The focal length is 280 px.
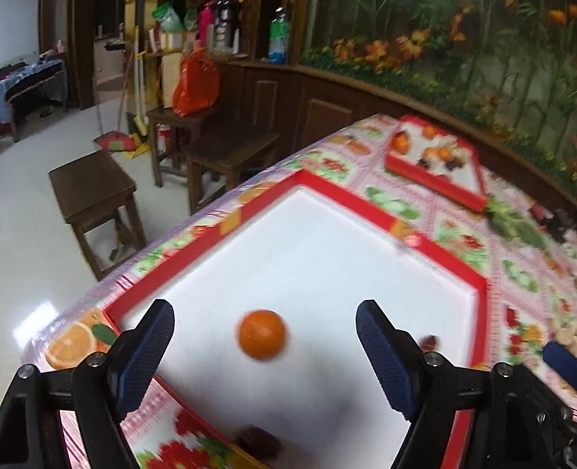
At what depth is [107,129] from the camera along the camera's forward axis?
204.6 centimetres

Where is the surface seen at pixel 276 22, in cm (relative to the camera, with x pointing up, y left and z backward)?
(107.4, 3.3, -109.5)

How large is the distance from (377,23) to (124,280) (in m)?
1.442

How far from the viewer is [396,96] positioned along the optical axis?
1114 mm

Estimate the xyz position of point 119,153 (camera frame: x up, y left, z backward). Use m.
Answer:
(0.625, 1.288, -1.759)

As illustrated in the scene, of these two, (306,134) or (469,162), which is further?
(306,134)

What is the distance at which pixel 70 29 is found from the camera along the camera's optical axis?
171.0 cm

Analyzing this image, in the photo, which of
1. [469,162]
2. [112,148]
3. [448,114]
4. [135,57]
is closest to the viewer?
[469,162]

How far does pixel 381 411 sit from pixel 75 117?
357.9cm

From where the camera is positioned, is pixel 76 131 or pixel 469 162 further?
pixel 76 131

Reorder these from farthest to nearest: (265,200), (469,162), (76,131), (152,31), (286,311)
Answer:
(76,131) → (152,31) → (469,162) → (265,200) → (286,311)

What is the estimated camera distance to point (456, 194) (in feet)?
1.317

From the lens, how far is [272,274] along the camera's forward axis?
0.780 ft

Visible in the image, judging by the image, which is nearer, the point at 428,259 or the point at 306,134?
the point at 428,259

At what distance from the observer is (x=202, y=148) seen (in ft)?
3.546

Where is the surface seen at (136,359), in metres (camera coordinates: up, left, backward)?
(-0.041, 0.047, -0.072)

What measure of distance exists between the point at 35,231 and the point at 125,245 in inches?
26.58

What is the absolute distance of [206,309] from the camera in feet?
0.658

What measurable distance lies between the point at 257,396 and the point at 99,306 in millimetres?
141

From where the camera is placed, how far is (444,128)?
106.5 centimetres

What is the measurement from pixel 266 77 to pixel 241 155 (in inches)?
21.40

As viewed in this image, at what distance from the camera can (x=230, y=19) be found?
50.36 inches

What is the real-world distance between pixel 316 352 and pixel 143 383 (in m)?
0.142
